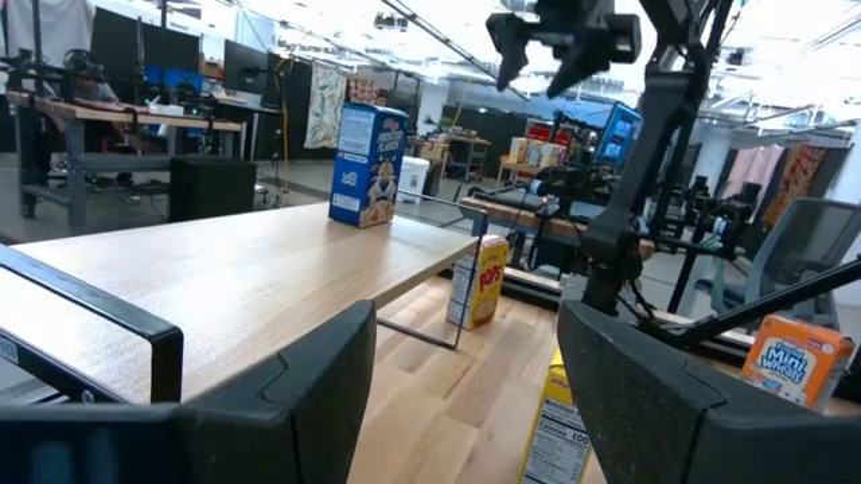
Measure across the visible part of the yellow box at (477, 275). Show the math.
Actual size ≈ 13.1 cm
Edges: (469, 328), (484, 237)
Apparent size = sqrt((484 - 469)^2 + (328 - 237)^2) = 92 px
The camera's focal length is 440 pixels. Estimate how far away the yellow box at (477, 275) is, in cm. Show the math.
Depth = focal length * actual size / apparent size = 440 * 13.1 / 92 = 62.7 cm
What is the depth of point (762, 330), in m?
0.52
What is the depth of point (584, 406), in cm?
9.2
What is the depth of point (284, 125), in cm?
439.2
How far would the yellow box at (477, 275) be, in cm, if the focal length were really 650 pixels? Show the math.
Depth = focal length * actual size / apparent size = 650 * 13.1 / 92 = 92.6 cm
